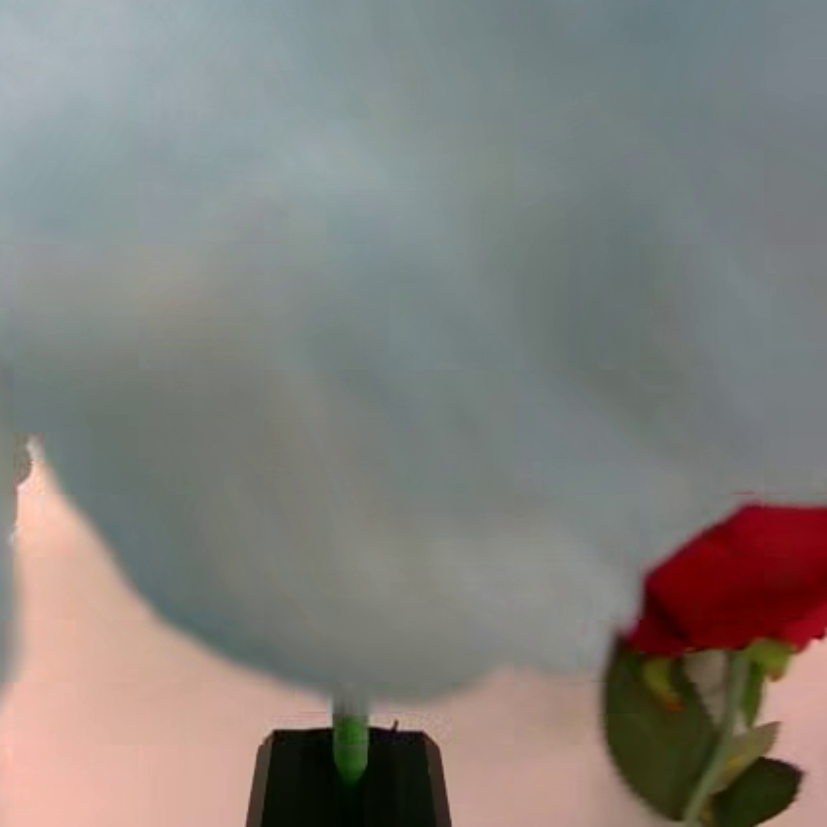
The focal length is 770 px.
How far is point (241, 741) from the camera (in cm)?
27.0
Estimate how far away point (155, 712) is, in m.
0.267
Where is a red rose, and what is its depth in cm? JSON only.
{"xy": [757, 571], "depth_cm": 25.6}
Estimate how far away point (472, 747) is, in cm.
28.6
